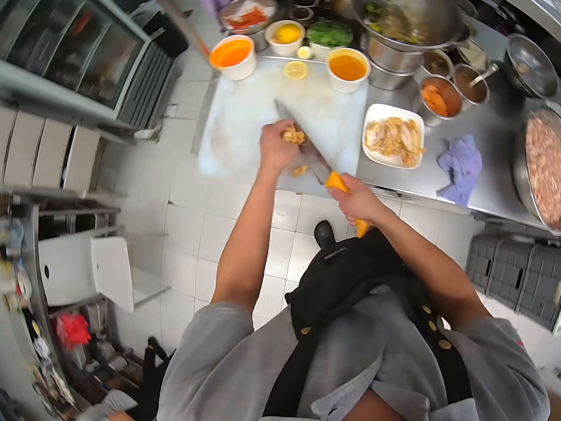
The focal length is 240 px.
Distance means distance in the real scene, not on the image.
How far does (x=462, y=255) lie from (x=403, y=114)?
4.019 feet

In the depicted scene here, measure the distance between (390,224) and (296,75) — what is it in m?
0.42

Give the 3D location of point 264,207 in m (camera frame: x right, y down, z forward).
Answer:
(-0.029, -0.004, 0.427)

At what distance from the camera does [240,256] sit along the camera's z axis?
1.295 feet

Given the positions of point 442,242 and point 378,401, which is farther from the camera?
point 442,242

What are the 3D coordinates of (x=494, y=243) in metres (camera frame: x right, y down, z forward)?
(1.241, 0.203, 0.990)

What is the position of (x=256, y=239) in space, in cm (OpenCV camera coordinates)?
(-4.2, 5.0, 41.3)

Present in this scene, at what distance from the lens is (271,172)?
43.3 centimetres

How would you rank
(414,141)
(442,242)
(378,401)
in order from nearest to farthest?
(378,401)
(414,141)
(442,242)

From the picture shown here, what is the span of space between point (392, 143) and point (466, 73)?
0.36 metres

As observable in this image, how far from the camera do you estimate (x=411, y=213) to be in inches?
51.61

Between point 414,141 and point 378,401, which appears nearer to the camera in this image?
point 378,401

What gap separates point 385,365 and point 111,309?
6.941ft

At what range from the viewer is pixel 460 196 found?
505 mm

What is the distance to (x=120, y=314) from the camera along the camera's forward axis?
1.56m

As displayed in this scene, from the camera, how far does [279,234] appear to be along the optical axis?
55.99 inches

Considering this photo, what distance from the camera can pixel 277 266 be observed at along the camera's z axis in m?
1.40

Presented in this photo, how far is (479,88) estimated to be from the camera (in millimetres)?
429

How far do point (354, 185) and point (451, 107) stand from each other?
37.5cm

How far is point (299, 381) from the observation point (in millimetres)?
179

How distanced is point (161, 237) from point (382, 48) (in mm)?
1632

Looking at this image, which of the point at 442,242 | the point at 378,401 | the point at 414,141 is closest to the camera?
the point at 378,401
